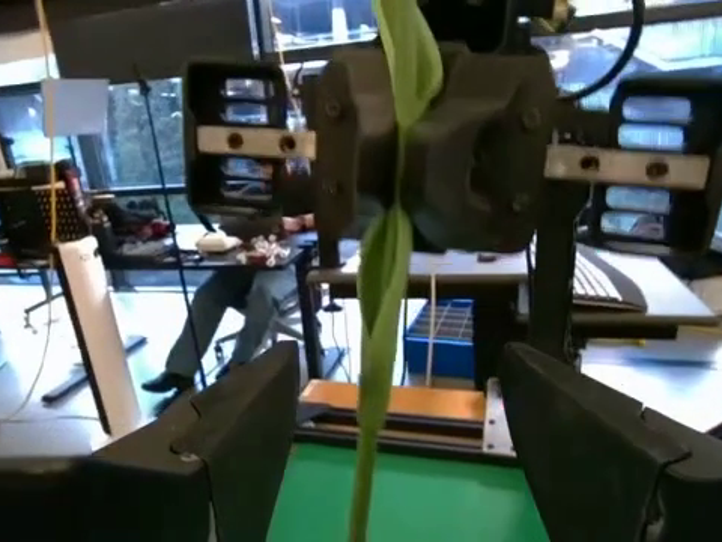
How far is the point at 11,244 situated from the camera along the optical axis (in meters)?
2.337

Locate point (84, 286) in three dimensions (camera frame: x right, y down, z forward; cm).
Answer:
(-120.6, 6.9, 211.3)

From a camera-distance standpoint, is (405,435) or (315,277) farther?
(315,277)

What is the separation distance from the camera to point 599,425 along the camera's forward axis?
0.213 feet

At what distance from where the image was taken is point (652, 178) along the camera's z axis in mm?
154

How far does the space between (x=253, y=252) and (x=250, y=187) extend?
2156mm

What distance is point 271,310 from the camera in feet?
9.148

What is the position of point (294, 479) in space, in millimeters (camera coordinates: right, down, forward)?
(-10, 32, 74)

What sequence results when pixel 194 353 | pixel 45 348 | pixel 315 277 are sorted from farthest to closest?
pixel 45 348, pixel 194 353, pixel 315 277

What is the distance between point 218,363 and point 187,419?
3.042 m

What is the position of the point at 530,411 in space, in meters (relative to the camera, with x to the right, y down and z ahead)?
(0.030, 0.025, 0.086)

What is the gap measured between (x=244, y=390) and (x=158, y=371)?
325.4 cm

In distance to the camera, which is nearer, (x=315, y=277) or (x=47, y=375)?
(x=315, y=277)

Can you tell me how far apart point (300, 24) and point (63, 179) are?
1.840m

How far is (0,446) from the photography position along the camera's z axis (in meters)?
2.408

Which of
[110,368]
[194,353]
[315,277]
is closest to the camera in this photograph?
[315,277]

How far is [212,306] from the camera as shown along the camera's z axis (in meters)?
2.719

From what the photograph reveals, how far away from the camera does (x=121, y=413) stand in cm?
239.9

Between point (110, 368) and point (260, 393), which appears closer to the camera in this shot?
point (260, 393)

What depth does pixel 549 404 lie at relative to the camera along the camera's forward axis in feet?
0.256

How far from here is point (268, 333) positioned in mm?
2874

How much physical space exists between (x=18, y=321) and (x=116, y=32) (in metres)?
2.465

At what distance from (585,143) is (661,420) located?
4.30 inches
